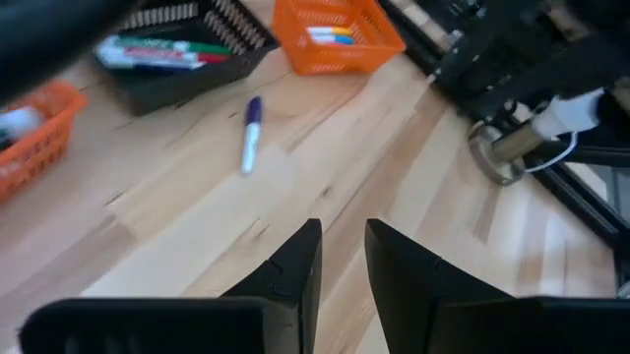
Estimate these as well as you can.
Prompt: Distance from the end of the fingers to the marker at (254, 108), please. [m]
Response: 0.234 meters away.

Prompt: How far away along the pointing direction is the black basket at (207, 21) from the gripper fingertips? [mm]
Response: Estimated 279 millimeters.

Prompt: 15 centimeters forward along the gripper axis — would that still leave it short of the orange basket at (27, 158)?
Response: no

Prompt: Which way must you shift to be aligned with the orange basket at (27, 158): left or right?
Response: Left.

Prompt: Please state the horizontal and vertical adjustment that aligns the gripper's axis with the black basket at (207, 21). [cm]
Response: Move the gripper 12.9 centimeters to the left and 10.0 centimeters up.

